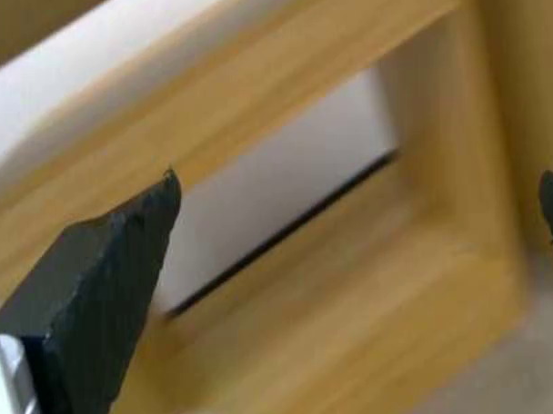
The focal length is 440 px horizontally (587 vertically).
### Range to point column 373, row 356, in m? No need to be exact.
Depth: 0.66 metres.

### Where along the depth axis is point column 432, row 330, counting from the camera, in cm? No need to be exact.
The camera is 65 centimetres from point column 432, row 330.

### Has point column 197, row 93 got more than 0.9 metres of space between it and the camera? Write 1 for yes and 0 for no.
0

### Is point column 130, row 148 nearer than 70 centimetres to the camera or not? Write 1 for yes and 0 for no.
1

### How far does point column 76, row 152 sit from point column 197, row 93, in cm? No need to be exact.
Around 12 centimetres, point to point.

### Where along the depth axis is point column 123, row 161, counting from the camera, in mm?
About 467 millimetres from the camera.

